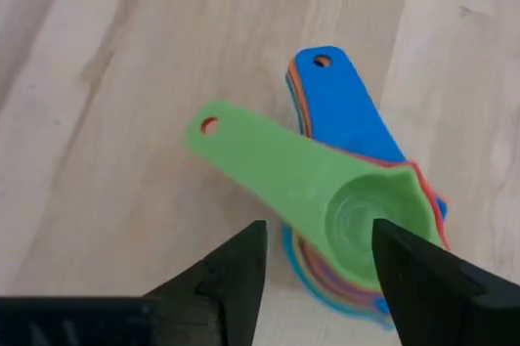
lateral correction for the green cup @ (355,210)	right
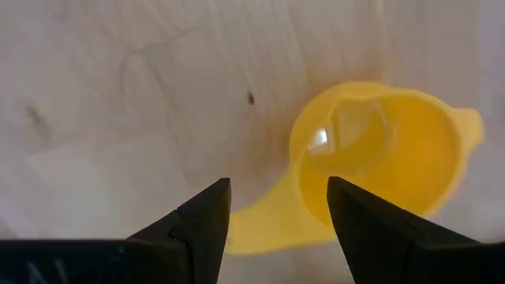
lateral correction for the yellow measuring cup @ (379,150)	right
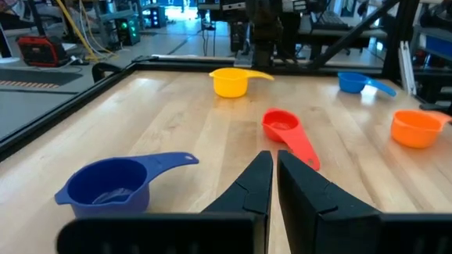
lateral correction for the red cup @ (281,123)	right
